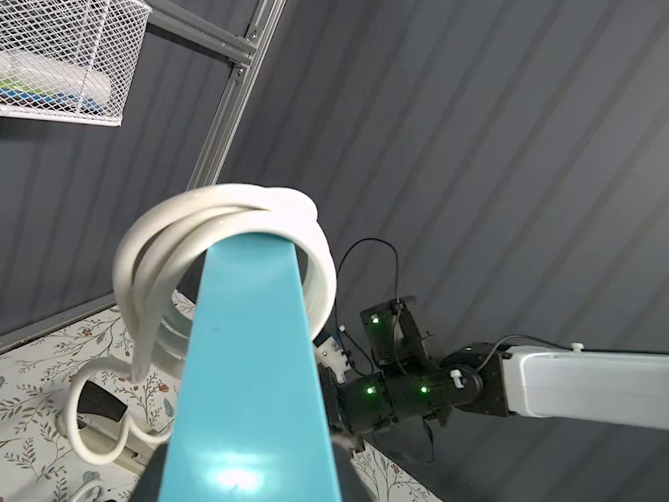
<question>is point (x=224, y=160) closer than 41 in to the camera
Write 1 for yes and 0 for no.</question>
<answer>1</answer>
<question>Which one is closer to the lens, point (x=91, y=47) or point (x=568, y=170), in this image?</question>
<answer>Point (x=91, y=47)</answer>
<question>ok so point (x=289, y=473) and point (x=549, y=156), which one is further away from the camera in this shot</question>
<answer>Point (x=549, y=156)</answer>
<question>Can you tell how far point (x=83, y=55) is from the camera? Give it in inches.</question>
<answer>Roughly 12.1 in</answer>
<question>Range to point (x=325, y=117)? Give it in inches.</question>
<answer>Roughly 28.6 in</answer>
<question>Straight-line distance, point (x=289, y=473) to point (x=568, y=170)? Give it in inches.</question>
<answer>Roughly 26.7 in</answer>
